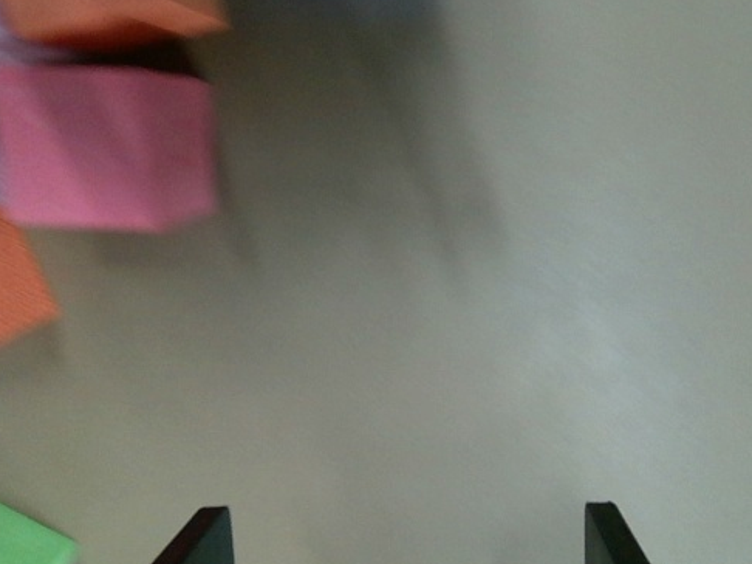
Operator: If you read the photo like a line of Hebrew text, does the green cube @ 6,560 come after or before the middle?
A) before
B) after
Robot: B
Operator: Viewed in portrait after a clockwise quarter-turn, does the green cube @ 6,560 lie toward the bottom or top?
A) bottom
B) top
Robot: B
